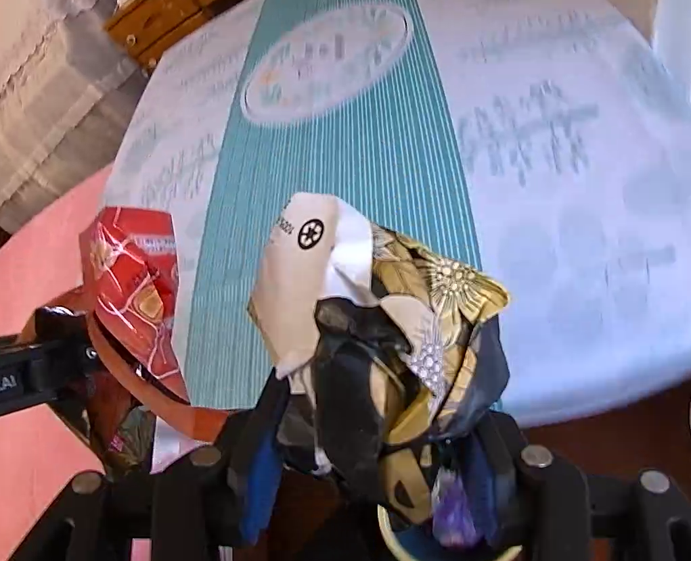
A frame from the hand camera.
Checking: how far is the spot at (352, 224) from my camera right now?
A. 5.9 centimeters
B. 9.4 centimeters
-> B
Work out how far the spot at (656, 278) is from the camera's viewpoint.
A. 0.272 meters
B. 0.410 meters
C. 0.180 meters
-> C
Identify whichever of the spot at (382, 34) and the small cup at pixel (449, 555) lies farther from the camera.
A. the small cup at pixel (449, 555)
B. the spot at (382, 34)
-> A
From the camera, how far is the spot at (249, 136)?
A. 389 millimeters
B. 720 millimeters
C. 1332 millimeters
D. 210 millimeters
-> A
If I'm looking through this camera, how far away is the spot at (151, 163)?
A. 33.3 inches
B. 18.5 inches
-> B
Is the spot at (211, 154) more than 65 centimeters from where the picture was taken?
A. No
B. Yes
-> A
